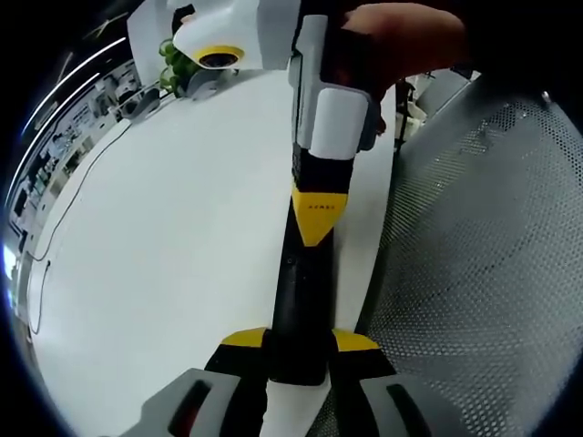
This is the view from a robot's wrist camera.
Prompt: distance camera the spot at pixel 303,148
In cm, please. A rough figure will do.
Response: ~8 centimetres

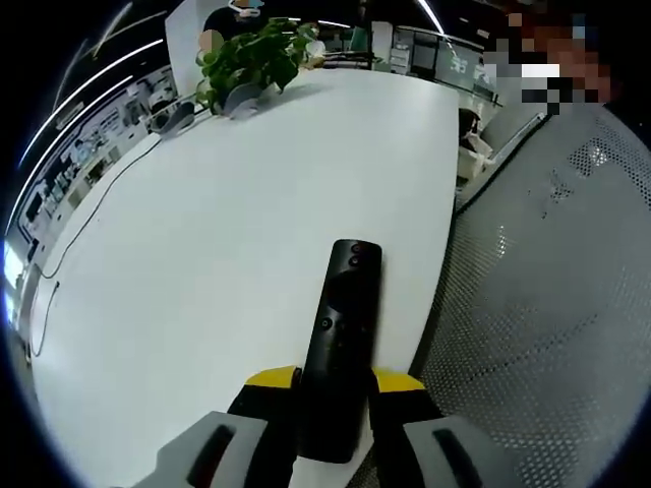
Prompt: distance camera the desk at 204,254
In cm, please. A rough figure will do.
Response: ~17 centimetres

